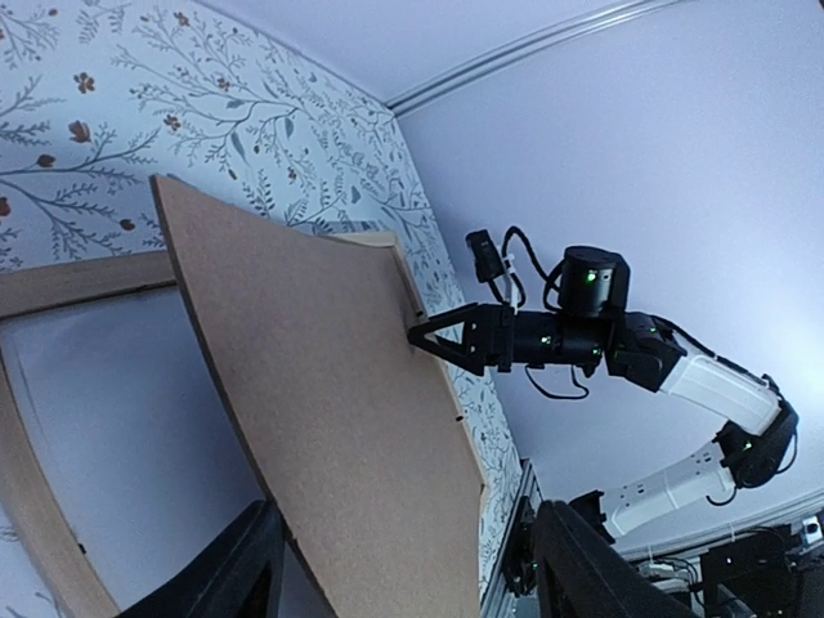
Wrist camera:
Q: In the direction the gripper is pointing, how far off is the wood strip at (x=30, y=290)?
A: Approx. 75 mm.
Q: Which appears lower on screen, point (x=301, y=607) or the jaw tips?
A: Point (x=301, y=607).
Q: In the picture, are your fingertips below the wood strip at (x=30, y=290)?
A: Yes.
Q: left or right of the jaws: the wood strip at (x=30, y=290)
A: Left.
